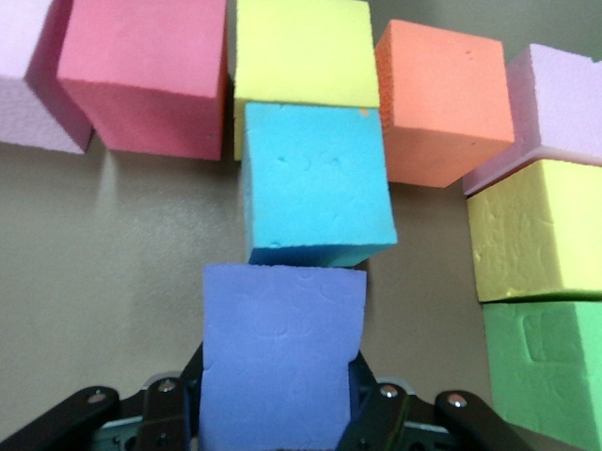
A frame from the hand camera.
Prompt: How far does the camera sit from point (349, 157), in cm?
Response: It's about 15.1 centimetres away.

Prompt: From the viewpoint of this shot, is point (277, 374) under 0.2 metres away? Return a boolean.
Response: true

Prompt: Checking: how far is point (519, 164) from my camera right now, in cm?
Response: Depth: 18.5 centimetres.

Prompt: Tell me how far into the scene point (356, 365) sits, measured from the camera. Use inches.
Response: 5.2 inches.

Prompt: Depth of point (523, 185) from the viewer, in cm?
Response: Approximately 18.1 centimetres.

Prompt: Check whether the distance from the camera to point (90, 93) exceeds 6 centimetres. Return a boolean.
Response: true

